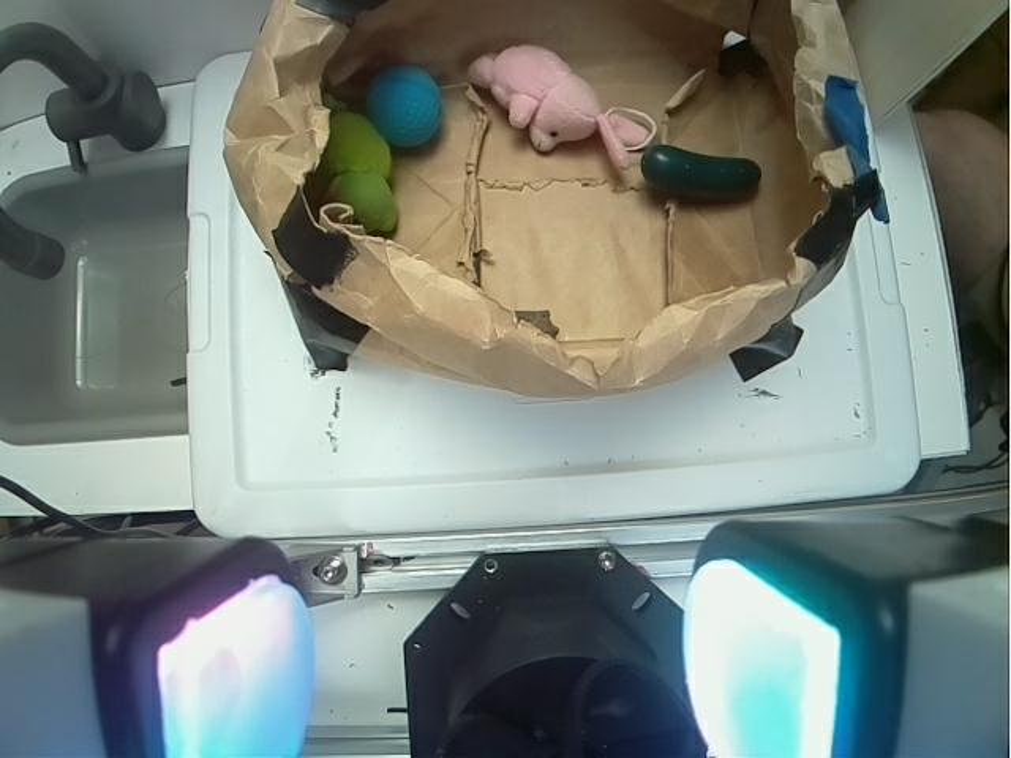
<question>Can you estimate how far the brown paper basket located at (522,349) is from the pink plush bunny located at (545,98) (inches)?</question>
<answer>~6.9 inches</answer>
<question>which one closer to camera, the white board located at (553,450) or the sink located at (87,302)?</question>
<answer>That would be the white board.</answer>
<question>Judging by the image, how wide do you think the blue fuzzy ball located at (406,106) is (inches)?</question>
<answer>1.6 inches or so.</answer>
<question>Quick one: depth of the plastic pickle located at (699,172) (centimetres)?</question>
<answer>It's 26.6 centimetres away.</answer>
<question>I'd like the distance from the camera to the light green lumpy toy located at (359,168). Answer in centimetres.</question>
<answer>The depth is 26.8 centimetres.</answer>
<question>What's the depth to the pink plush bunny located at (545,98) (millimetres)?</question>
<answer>Maybe 271 millimetres.</answer>
